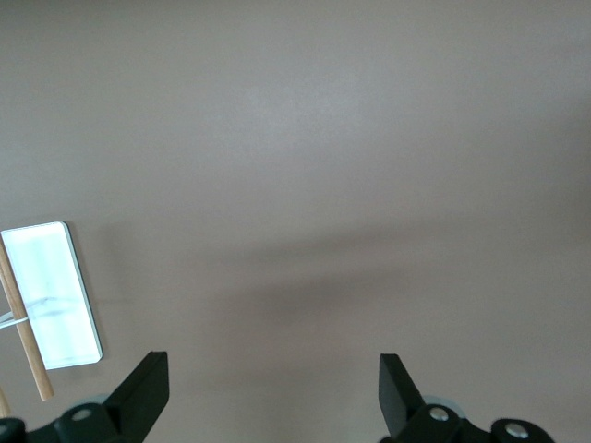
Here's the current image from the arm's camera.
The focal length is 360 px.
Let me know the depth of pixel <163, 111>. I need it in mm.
roughly 523 millimetres
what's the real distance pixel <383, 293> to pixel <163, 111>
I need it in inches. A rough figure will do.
roughly 17 inches
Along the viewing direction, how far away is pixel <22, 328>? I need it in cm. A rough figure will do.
roughly 49 centimetres
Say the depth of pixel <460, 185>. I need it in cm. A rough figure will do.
roughly 53 centimetres
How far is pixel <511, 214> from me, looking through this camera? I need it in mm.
roughly 535 millimetres
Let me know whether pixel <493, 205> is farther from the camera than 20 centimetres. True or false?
true
